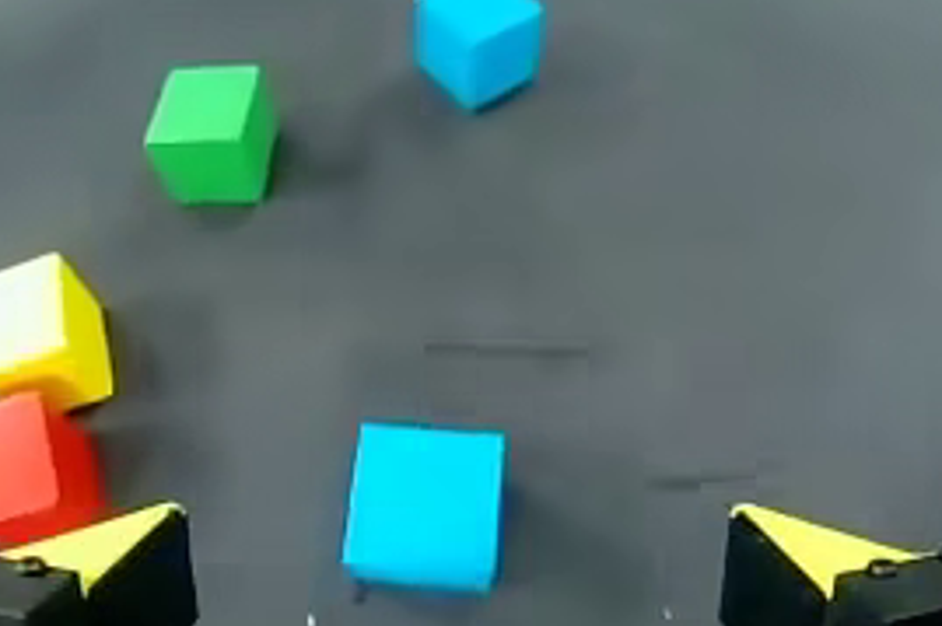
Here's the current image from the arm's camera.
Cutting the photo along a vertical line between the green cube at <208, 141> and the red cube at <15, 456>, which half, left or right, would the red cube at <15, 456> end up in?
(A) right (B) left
(B)
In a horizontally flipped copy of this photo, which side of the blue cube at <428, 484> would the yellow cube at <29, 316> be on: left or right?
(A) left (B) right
(B)
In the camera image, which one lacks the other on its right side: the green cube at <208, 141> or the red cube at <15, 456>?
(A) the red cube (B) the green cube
(B)
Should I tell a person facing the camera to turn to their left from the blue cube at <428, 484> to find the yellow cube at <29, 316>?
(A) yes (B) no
(B)
